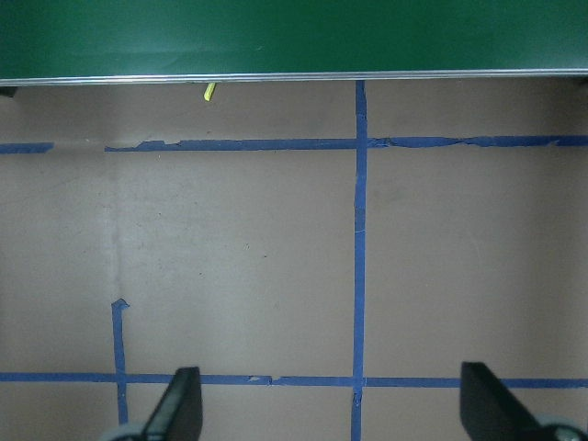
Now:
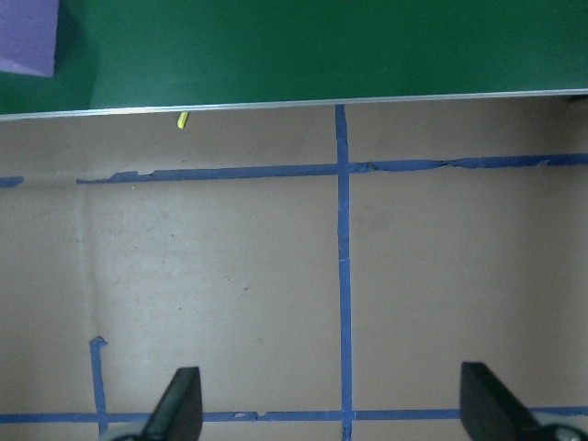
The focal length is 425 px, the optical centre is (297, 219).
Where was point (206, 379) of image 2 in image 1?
[223, 343]
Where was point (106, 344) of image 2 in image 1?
[127, 306]
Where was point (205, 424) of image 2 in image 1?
[220, 386]
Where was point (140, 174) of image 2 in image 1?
[166, 143]
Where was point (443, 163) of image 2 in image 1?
[457, 141]
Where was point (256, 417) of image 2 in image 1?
[271, 381]
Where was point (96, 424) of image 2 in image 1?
[114, 384]
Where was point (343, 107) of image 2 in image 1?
[363, 83]
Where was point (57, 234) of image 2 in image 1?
[84, 199]
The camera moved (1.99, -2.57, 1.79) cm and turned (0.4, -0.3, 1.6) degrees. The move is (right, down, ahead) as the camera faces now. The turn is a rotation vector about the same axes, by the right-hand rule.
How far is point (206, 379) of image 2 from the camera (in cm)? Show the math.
Match in image 1: (223, 343)
Lens distortion: small
With the camera's turn undone = (223, 343) rotated by (-0.4, 0.3, -1.6) degrees = (229, 348)
Parallax in y = 348 - 379 = -31 px
Pixels from centre = 348 - 219 = 129 px
Depth = (focal length · move down - pixels from centre · move ahead) / parallax = (425 · (-2.57) - 129 · 1.79) / (-31) = (-1092.25 - 230.91) / (-31) = -1323.16 / (-31) = 42.7 cm
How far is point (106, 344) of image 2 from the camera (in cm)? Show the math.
Match in image 1: (127, 306)
Lens distortion: small
With the camera's turn undone = (127, 306) rotated by (-0.4, 0.3, -1.6) degrees = (132, 314)
Parallax in y = 314 - 344 = -30 px
Pixels from centre = 314 - 219 = 95 px
Depth = (focal length · move down - pixels from centre · move ahead) / parallax = (425 · (-2.57) - 95 · 1.79) / (-30) = (-1092.25 - 170.05) / (-30) = -1262.3 / (-30) = 42.1 cm
